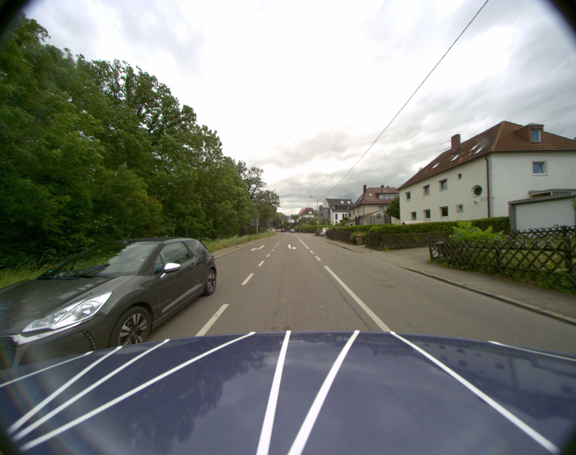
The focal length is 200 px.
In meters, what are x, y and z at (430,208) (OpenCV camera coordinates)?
(16.10, -2.41, 23.07)

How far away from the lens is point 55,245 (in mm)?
9420

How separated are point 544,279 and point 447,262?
2.80m

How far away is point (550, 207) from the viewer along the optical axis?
37.4 ft

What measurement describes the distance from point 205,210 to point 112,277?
20.4m

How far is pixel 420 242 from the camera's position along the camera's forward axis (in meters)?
13.2

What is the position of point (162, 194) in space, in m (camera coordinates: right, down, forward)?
(-13.45, -3.77, 21.54)

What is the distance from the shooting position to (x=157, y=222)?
1394cm

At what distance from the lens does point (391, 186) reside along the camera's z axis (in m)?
48.2

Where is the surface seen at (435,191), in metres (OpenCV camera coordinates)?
(16.06, -4.14, 22.13)

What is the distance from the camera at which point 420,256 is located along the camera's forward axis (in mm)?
10517

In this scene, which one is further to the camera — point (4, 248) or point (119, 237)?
point (119, 237)

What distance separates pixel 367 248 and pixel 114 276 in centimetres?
1476

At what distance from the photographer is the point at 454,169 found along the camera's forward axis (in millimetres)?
19509

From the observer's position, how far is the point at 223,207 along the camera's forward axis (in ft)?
79.0

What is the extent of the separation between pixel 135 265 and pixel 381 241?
44.6 feet

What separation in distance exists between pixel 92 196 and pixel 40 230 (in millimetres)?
2736

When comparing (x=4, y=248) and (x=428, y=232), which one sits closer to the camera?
(x=4, y=248)

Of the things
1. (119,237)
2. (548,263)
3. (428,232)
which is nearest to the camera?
(548,263)

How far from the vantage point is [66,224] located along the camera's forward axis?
9.81 meters

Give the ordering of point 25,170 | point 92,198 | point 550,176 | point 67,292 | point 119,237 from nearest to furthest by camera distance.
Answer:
point 67,292 → point 25,170 → point 92,198 → point 119,237 → point 550,176

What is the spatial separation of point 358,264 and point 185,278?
7.65 m
